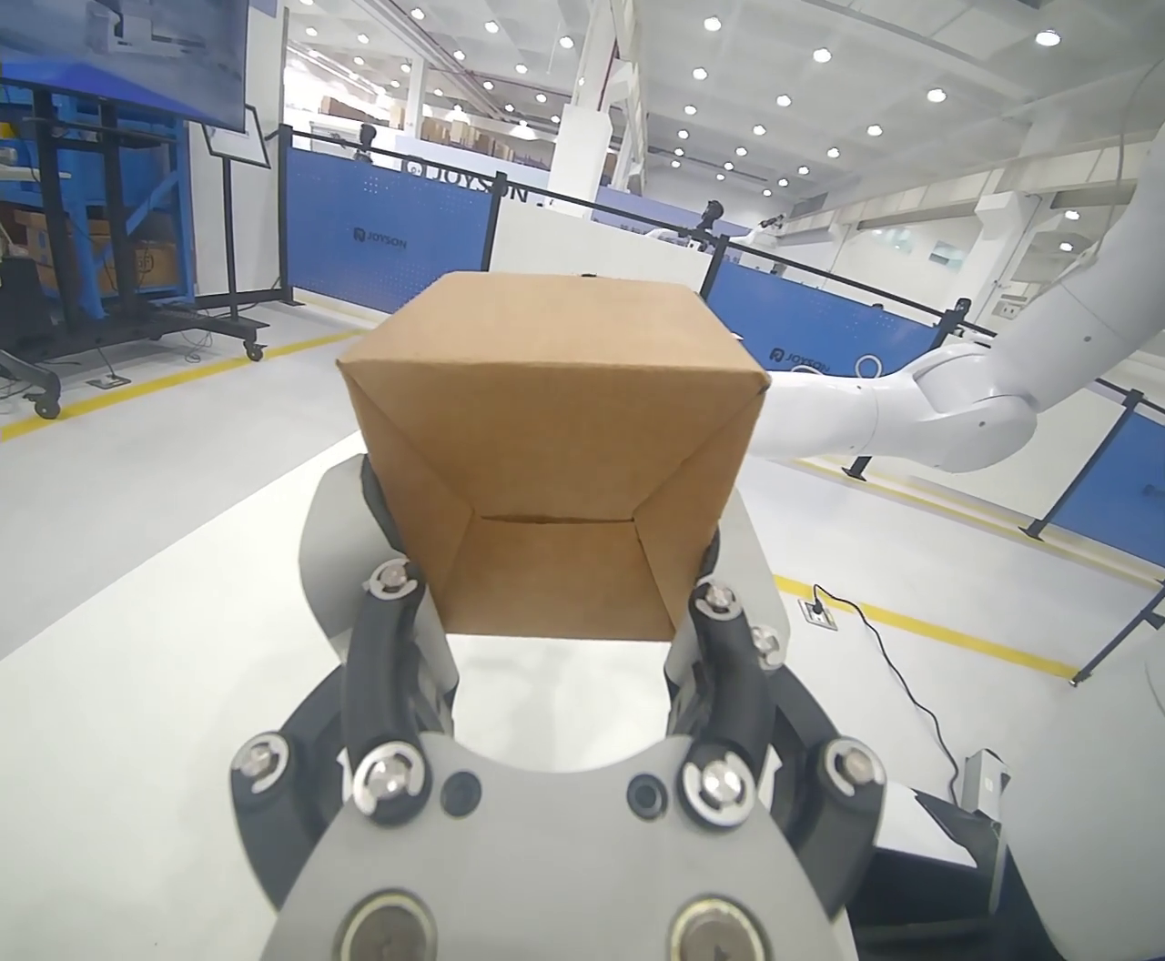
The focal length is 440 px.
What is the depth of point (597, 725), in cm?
34.6
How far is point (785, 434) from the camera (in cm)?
37.1
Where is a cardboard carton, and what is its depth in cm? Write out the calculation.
Pixel: (556, 435)
Endpoints: (368, 449), (739, 463)
Size in pixels = sqrt((739 - 368)**2 + (463 - 449)**2) = 371 px
True size ~ 8.1 cm
Depth = focal length * true size / size in pixels = 440 * 8.1 / 371 = 9.6 cm
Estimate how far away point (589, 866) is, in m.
0.052
